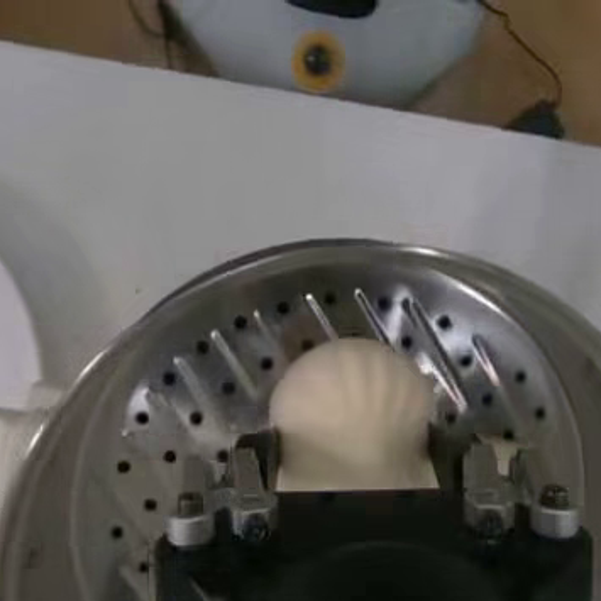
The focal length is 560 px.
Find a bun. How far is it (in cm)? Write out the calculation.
Position in the image: (354, 398)
Edges: (269, 415), (434, 412)
Size in the image = sqrt((434 - 269)**2 + (415 - 412)**2) = 165 px
True size ~ 7.0 cm
Distance = focal length * true size / size in the image = 560 * 7.0 / 165 = 23.8 cm
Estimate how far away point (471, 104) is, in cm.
121.4
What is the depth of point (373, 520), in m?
0.153
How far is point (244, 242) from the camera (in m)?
0.428
